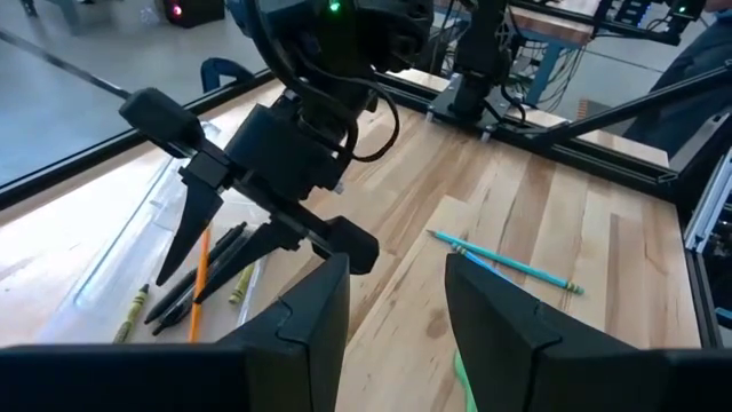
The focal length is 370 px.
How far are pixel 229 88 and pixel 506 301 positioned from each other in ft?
2.19

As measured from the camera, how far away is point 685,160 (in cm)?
56.0

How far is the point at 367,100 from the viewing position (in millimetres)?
280

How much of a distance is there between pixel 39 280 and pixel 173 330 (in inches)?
5.68

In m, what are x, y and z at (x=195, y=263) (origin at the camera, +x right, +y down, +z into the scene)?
(-0.181, 0.057, 0.385)

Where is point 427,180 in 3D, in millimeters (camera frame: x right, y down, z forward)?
(86, -42, 544)

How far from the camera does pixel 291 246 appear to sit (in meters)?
0.26

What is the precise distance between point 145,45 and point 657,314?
11.619ft

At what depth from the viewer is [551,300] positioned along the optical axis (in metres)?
0.41

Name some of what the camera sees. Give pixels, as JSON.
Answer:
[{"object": "orange pencil", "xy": [199, 284]}]

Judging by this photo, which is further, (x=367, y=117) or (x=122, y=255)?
(x=367, y=117)

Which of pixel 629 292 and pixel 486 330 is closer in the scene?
pixel 486 330

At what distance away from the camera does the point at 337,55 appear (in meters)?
0.23

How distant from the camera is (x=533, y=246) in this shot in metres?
0.47

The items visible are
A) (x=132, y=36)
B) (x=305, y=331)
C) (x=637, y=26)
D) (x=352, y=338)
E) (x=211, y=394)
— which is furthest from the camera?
(x=132, y=36)

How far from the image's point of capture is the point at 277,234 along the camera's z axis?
254 millimetres

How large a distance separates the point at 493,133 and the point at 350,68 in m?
0.47

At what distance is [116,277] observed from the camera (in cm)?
36.3
